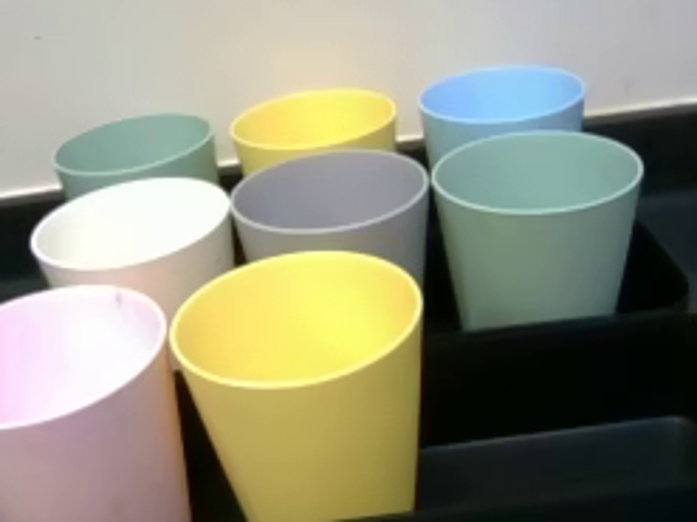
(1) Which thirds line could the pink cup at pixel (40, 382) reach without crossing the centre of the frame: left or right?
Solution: left
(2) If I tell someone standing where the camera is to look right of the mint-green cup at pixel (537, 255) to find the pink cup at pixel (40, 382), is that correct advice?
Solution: no
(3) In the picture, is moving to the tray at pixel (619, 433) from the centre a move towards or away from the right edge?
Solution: towards
